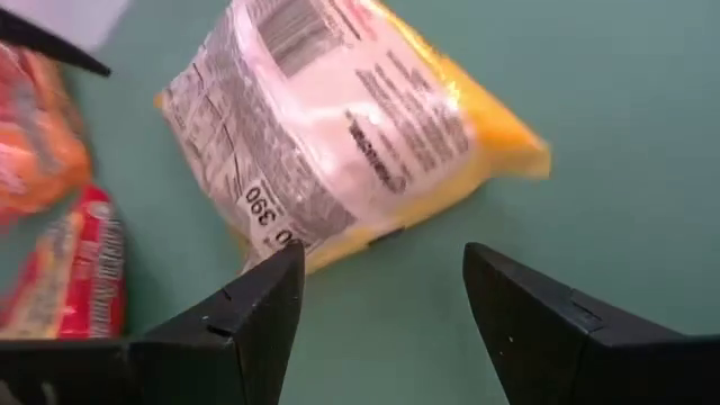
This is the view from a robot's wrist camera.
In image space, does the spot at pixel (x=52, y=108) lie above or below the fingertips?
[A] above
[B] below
A
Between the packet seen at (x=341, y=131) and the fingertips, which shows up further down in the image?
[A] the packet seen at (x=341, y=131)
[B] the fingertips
B
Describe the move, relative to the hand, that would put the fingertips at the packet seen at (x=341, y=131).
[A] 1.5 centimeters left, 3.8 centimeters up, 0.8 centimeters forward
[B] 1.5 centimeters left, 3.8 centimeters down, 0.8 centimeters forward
A
